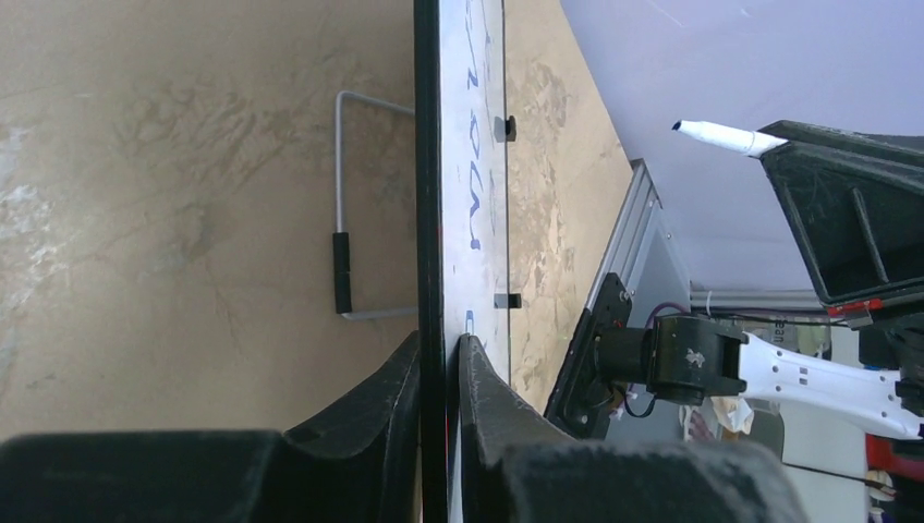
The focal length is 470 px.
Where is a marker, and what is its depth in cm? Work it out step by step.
Location: (749, 142)
Edge pixels: (674, 124), (772, 149)
Apparent span = √((772 − 674)² + (149 − 124)²) = 101 px
Real span ≈ 3.9 cm
Distance = focal length × real span ÷ apparent span = 470 × 3.9 ÷ 101 = 18.1 cm
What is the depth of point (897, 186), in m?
0.178
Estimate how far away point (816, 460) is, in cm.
215.4
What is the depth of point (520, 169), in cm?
46.4
